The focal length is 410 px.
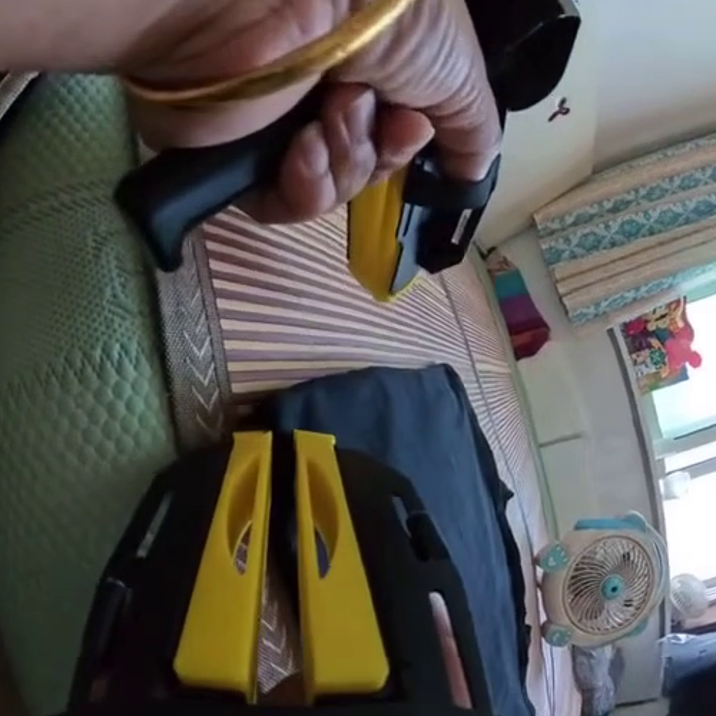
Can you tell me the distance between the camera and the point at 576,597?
109.9 centimetres

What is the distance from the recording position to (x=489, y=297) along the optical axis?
2.449 m

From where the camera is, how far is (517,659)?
0.607m

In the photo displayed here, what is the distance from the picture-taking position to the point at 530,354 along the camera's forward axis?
2683 mm

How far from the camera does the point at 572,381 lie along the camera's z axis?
258.3 cm

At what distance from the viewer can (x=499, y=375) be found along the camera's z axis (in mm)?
1777

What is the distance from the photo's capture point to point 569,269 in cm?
245.1

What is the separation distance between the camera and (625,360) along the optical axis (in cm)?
245.1
